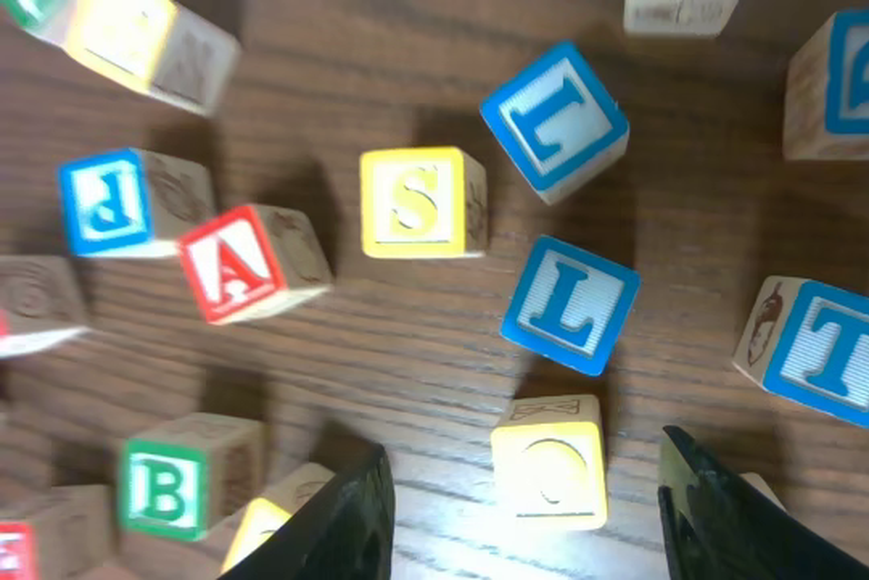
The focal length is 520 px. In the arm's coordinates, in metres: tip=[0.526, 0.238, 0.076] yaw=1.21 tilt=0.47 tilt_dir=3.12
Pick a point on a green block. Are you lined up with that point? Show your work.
Green block: pixel (163, 485)
Spot straight below the gripper: (540, 416)
Error right in the image ≈ -0.120 m
Error up in the image ≈ -0.027 m
Image right, in the arm's axes = (cos(yaw), sin(yaw)) = (cos(1.21), sin(1.21)) = (0.353, 0.936)
Image up, in the arm's axes = (-sin(yaw), cos(yaw)) = (-0.936, 0.353)
Move = error right * image right + error up * image up = -0.120 * (0.353, 0.936) + (-0.027) * (-0.936, 0.353) = (-0.017, -0.122) m
New position = tip + move = (0.526, 0.238) + (-0.017, -0.122) = (0.509, 0.116) m
Distance to move = sqrt((-0.017)^2 + (-0.122)^2) = 0.123 m
Lined up (within 0.02 m)? 0.123 >= 0.02, so no
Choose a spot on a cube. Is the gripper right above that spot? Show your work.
Cube: pixel (555, 120)
Spot straight below the gripper: (540, 416)
Error right in the image ≈ 0.005 m
Error up in the image ≈ 0.080 m
Image right, in the arm's axes = (cos(yaw), sin(yaw)) = (cos(1.21), sin(1.21)) = (0.353, 0.936)
Image up, in the arm's axes = (-sin(yaw), cos(yaw)) = (-0.936, 0.353)
Move = error right * image right + error up * image up = 0.005 * (0.353, 0.936) + 0.080 * (-0.936, 0.353) = (-0.073, 0.033) m
New position = tip + move = (0.526, 0.238) + (-0.073, 0.033) = (0.453, 0.271) m
Distance to move = sqrt((-0.073)^2 + 0.033^2) = 0.080 m
Lined up (within 0.02 m)? 0.080 >= 0.02, so no
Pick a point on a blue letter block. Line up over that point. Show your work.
Blue letter block: pixel (108, 219)
Spot straight below the gripper: (540, 416)
Error right in the image ≈ -0.137 m
Error up in the image ≈ 0.056 m
Image right, in the arm's axes = (cos(yaw), sin(yaw)) = (cos(1.21), sin(1.21)) = (0.353, 0.936)
Image up, in the arm's axes = (-sin(yaw), cos(yaw)) = (-0.936, 0.353)
Move = error right * image right + error up * image up = -0.137 * (0.353, 0.936) + 0.056 * (-0.936, 0.353) = (-0.101, -0.108) m
New position = tip + move = (0.526, 0.238) + (-0.101, -0.108) = (0.425, 0.130) m
Distance to move = sqrt((-0.101)^2 + (-0.108)^2) = 0.148 m
Lined up to begin with (within 0.02 m)? 0.148 >= 0.02, so no
